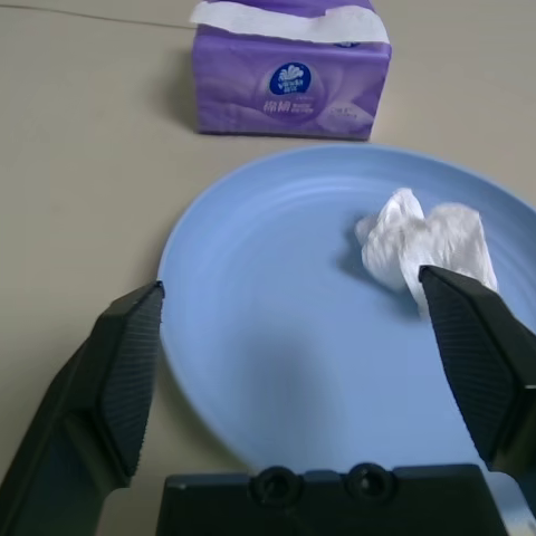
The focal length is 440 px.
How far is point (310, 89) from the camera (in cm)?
27.8
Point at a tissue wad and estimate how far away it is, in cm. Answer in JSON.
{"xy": [258, 84], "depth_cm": 27.6}
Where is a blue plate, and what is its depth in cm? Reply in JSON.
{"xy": [307, 365], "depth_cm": 19.5}
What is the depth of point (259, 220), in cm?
24.2
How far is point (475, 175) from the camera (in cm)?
24.1
